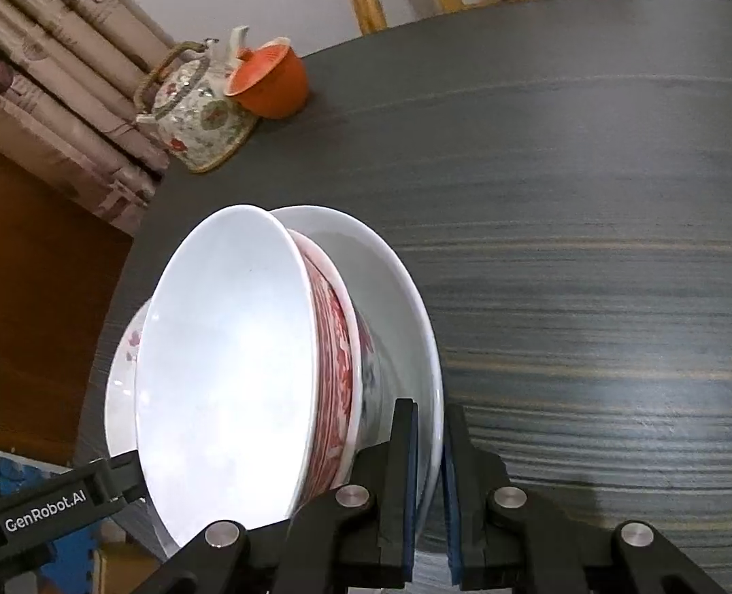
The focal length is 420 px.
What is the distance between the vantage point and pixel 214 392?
16.2cm

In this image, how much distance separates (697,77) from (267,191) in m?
0.40

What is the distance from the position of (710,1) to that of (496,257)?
37.7cm

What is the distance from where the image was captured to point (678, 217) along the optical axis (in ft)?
0.63

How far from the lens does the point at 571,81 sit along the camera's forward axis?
27.1cm

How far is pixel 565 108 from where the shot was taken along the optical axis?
262 millimetres

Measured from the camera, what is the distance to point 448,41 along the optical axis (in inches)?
14.27

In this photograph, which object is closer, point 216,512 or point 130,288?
point 216,512

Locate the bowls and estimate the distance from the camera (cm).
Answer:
(235,361), 16.3 cm

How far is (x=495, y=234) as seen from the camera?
0.25 metres

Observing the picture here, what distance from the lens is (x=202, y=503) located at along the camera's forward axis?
0.14 metres

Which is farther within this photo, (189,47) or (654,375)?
(189,47)

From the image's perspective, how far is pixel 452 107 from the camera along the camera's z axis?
12.48 inches

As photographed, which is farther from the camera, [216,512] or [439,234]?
[439,234]

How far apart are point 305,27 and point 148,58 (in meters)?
0.38

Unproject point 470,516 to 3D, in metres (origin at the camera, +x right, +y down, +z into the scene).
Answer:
(0.019, 0.043, 0.072)

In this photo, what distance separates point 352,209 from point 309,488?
0.836ft

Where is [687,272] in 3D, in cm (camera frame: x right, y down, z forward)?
(17.5, -1.5, 18.0)
